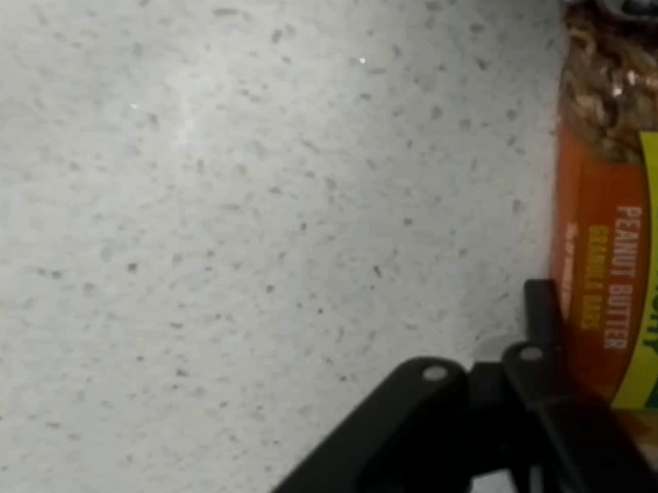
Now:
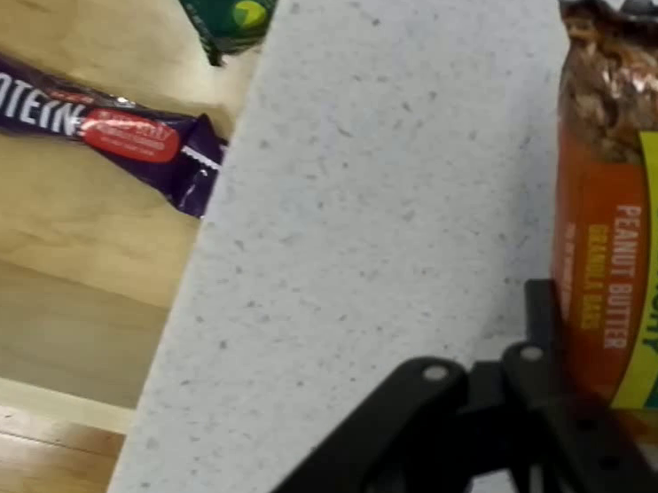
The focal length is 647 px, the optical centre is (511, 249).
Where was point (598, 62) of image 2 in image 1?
moved
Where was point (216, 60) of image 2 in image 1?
out of view
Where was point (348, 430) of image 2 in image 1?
on the gripper
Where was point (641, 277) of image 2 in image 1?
moved
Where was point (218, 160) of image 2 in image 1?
out of view
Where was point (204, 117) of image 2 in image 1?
out of view
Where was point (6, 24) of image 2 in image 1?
out of view
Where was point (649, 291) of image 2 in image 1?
moved
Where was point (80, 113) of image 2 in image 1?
out of view
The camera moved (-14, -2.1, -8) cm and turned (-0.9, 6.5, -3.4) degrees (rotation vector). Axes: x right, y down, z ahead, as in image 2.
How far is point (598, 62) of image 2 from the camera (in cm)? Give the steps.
In image 1: it moved, so can't triangulate
Estimated depth ≈ 12.1 cm
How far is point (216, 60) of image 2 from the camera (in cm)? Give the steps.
In image 1: out of view, so can't triangulate
Estimated depth ≈ 30.8 cm
